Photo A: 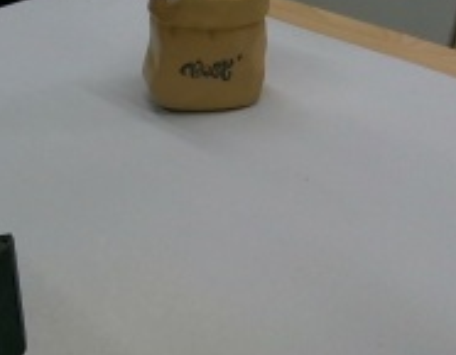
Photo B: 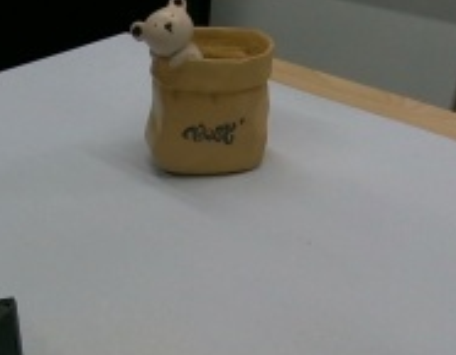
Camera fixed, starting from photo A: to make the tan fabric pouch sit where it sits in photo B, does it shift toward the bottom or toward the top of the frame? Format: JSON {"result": "toward the bottom"}
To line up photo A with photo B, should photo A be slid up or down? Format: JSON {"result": "down"}
